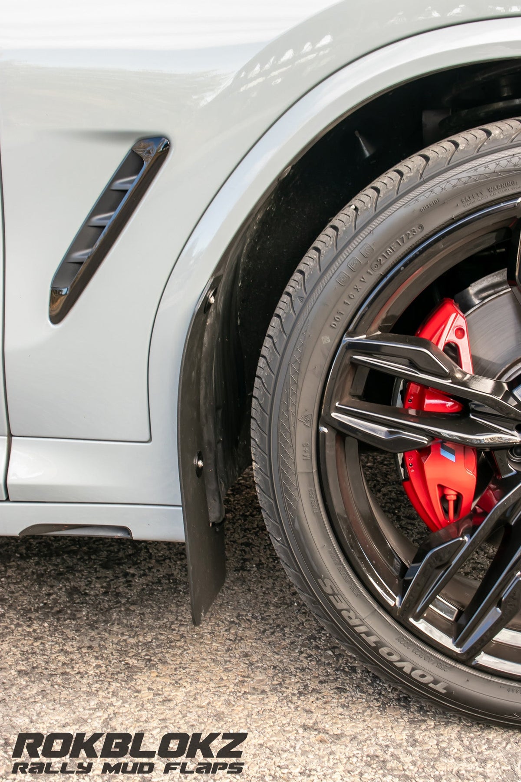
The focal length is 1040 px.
Q: Compute the real length of the red brake caliper.
A: 1.0 feet
Q: Estimate depth: the chrome vent accent.
A: 4.1 feet
Q: From the chrome vent accent located at 105,223, how far is the red brake caliper located at 442,460?
A: 1.7 feet
